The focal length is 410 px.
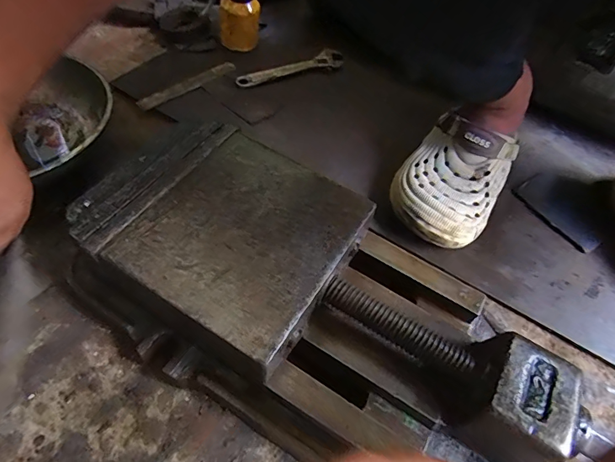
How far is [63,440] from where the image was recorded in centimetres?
34.5

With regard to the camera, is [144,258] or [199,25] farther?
[199,25]

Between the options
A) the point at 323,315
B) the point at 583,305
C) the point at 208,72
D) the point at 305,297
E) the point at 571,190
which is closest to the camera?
the point at 305,297

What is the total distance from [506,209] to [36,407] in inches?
22.04

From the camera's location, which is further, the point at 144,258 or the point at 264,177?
the point at 264,177

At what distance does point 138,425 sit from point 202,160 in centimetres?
24.0

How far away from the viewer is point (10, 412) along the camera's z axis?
1.150 ft

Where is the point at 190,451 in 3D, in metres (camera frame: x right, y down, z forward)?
(-0.099, 0.187, 0.348)

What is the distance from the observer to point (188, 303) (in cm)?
29.9

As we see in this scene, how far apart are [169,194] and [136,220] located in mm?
36

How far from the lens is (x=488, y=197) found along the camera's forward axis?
478 mm

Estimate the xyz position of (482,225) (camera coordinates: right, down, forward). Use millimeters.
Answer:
(202, -6, 475)

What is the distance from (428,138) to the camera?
52.6cm

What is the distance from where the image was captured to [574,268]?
1.631 ft

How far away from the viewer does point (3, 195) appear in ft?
0.80

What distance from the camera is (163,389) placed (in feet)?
1.22

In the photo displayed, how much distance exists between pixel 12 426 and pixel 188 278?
0.681 feet

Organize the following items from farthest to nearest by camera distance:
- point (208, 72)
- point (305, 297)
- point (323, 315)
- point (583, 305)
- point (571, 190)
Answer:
point (208, 72)
point (571, 190)
point (583, 305)
point (323, 315)
point (305, 297)

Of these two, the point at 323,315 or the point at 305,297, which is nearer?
the point at 305,297

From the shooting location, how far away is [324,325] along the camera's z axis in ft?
1.13

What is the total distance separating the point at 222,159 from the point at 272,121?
0.723 ft

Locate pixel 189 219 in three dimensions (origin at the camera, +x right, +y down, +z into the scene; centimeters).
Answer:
(-9.9, -1.0, 34.1)

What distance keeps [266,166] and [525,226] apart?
35.4 cm
